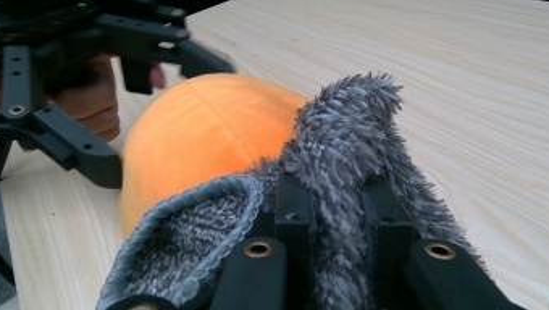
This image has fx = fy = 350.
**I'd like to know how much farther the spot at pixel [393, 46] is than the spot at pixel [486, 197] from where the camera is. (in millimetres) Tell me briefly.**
Something like 178 mm.

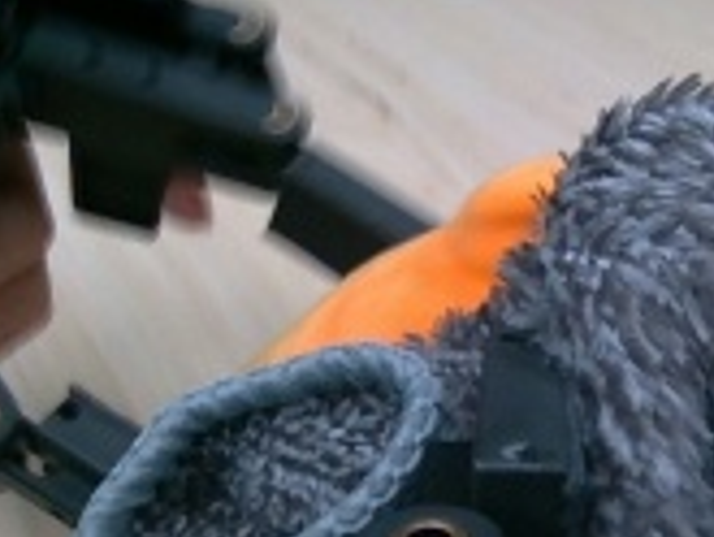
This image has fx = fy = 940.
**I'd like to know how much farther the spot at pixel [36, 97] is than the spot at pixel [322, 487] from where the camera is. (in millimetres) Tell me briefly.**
Something like 86 mm.

